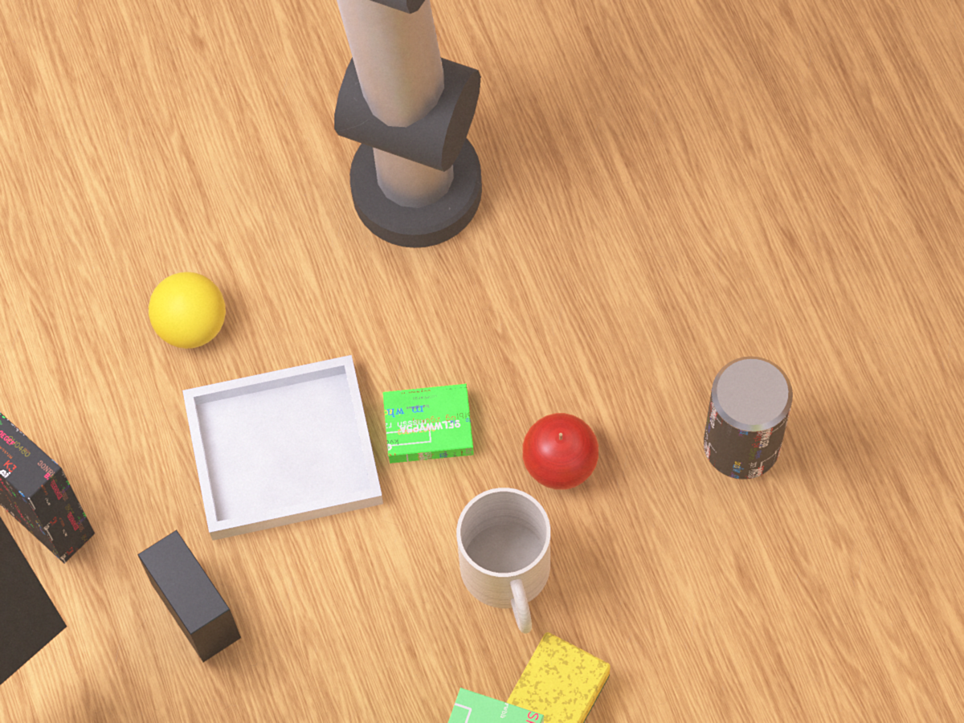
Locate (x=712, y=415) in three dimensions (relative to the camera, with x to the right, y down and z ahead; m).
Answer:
(0.189, 0.045, 2.063)

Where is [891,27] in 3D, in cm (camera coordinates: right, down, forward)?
(37.7, -30.7, 230.8)

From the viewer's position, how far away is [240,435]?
2.16 meters

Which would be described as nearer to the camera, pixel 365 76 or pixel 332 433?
pixel 365 76

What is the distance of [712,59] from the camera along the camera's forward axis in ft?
7.54

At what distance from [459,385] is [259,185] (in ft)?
0.90

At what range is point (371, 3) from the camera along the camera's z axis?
6.028ft

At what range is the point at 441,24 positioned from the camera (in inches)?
91.36

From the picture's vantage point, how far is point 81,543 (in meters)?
2.12

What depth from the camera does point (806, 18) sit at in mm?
2314

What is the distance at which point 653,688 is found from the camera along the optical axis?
2.07 meters

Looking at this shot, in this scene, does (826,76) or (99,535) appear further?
(826,76)

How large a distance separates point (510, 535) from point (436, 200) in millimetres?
308

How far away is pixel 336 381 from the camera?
2.18m

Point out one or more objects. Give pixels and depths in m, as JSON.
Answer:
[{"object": "box", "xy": [189, 595], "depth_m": 2.026}, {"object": "tray", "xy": [282, 447], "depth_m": 2.159}]

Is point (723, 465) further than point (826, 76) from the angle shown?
No

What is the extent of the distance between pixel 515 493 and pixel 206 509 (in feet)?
0.88

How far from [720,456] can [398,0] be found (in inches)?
21.13
